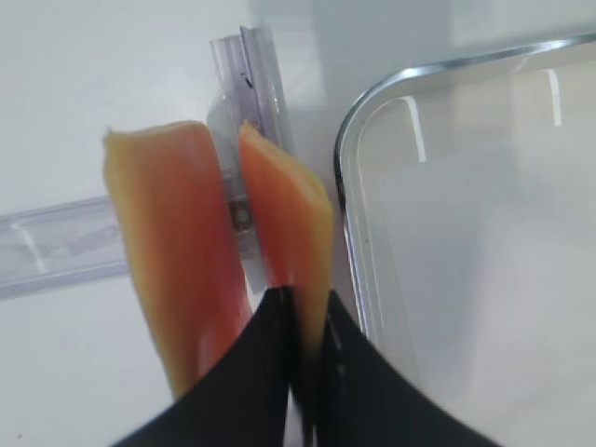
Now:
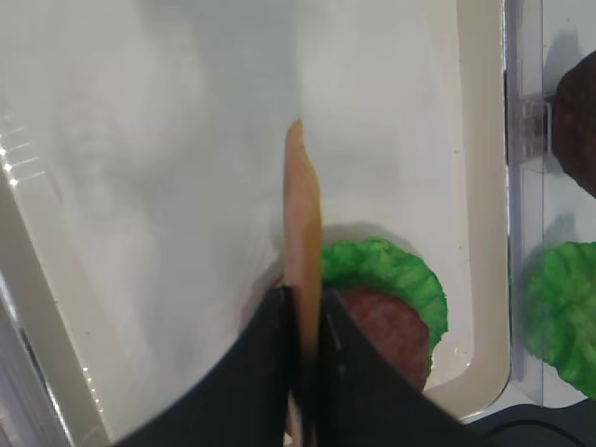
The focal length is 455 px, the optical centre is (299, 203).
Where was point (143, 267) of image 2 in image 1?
out of view
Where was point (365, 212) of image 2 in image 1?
out of view
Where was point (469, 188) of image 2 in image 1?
out of view
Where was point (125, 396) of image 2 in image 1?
out of view
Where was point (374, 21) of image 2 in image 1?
out of view
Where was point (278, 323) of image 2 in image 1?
on the gripper
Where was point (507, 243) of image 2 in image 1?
out of view
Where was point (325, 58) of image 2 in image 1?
out of view
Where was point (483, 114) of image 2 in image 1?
out of view
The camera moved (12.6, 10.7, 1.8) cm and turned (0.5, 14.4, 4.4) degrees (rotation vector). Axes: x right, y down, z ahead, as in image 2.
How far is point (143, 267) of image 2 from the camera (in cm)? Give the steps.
Match in image 1: out of view, so can't triangulate
Depth ~ 23.1 cm
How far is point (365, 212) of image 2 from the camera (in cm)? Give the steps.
Match in image 1: out of view, so can't triangulate
Depth ~ 25.6 cm
